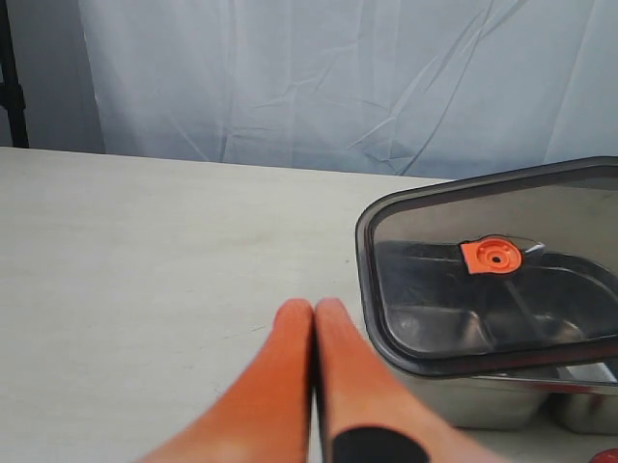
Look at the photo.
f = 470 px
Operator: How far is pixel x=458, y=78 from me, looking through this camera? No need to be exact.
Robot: Roughly 0.67 m.
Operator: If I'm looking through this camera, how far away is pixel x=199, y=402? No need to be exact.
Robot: Roughly 0.33 m.
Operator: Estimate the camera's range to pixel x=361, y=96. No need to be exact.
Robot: Roughly 0.69 m.
